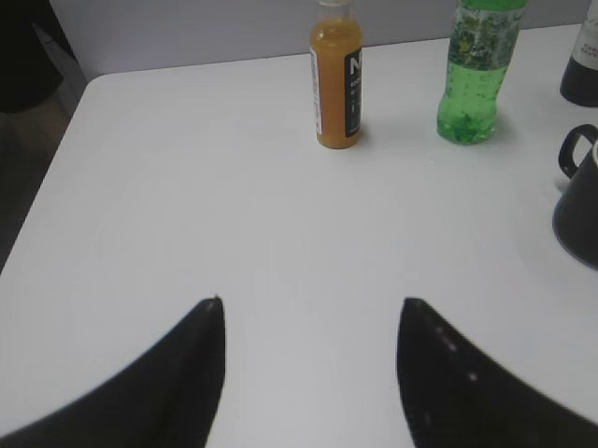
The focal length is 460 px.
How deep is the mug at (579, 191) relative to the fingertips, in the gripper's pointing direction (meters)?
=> 0.225 meters
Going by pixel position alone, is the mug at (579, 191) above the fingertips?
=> Yes
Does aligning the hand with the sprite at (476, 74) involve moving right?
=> Yes
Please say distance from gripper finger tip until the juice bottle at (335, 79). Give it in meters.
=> 0.341 meters
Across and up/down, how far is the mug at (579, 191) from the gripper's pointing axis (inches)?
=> Right by 7.9 inches / down by 1.3 inches
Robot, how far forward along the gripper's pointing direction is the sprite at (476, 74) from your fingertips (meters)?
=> 0.327 meters
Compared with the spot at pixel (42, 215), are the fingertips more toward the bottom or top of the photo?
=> Bottom
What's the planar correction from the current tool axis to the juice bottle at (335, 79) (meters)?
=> Right by 0.027 meters / up by 0.038 meters
